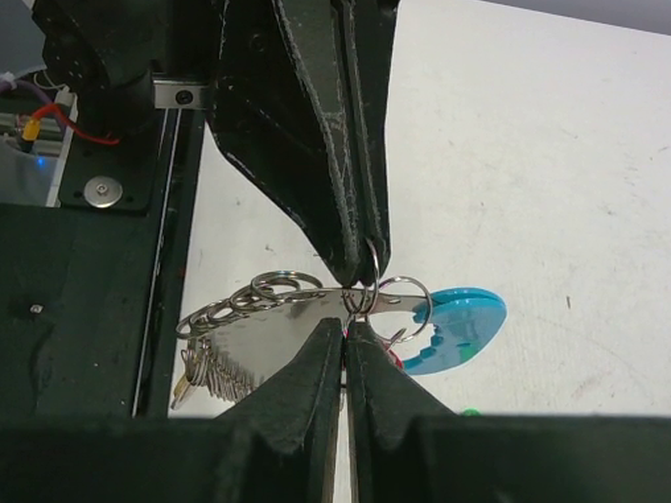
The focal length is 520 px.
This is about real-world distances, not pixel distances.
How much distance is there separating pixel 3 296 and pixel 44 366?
6.3 centimetres

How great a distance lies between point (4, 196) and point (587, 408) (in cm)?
51.8

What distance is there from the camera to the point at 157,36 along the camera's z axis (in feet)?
1.224

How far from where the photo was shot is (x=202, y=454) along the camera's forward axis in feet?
0.104

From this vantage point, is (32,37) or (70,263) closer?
(70,263)

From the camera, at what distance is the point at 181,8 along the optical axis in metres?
0.171

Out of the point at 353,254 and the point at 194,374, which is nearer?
the point at 353,254

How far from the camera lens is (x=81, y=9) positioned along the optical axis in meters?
0.338

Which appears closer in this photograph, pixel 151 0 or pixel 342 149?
pixel 342 149

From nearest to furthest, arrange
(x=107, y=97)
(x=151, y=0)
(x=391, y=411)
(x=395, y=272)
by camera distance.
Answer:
1. (x=391, y=411)
2. (x=151, y=0)
3. (x=107, y=97)
4. (x=395, y=272)

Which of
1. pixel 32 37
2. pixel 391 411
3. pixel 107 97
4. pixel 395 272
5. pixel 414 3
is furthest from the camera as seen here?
pixel 414 3

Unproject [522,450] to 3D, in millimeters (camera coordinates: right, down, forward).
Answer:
(11, 12, 31)

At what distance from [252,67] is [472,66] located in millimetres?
478

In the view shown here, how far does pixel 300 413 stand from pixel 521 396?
15.65 inches

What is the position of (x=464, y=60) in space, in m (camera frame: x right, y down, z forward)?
(0.146, -0.216, 0.589)

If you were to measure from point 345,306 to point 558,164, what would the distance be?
0.467 metres

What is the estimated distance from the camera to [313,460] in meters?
0.069

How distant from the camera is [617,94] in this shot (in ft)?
2.009

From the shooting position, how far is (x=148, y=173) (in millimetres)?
449

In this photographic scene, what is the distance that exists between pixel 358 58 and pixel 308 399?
0.101 m

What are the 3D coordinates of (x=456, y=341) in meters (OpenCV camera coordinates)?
(0.048, 0.036, 0.203)

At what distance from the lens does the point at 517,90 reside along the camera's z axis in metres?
0.583

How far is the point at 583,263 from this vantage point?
0.499 m
